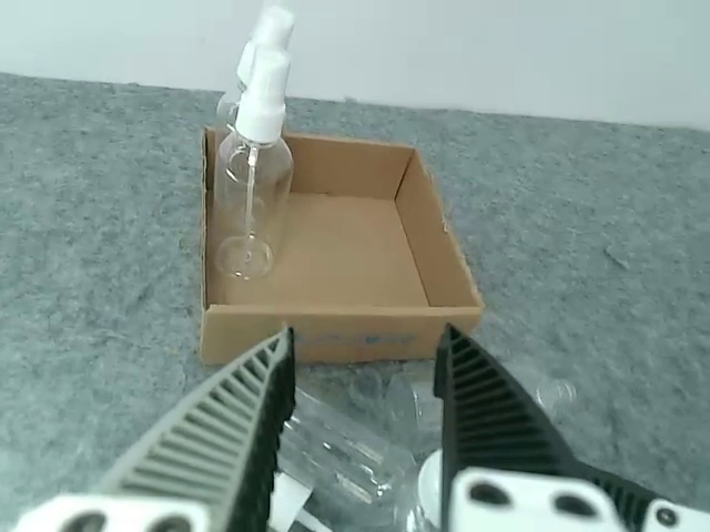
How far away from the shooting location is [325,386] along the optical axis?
1.175 feet

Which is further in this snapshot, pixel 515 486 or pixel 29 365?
pixel 29 365

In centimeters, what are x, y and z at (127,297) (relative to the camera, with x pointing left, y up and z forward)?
(16.1, -1.9, 35.6)

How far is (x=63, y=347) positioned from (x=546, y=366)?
1.183ft

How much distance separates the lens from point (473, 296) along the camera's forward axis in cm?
37.7

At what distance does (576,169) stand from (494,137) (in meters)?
0.101

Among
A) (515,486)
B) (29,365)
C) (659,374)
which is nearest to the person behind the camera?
(515,486)

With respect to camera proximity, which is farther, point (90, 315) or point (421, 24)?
point (421, 24)

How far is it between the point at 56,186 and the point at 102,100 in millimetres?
119

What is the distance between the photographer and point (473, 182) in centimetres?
53.8

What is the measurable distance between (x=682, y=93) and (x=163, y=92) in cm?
65.9

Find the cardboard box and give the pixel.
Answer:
(334, 334)

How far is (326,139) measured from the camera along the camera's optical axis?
0.432 meters

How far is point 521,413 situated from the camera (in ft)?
0.305

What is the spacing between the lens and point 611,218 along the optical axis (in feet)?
1.781

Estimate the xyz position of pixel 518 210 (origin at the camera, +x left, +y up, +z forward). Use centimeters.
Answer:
(-17.3, 6.3, 52.5)

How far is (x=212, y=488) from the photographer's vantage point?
8.1cm

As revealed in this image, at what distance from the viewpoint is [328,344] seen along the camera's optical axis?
0.352 metres
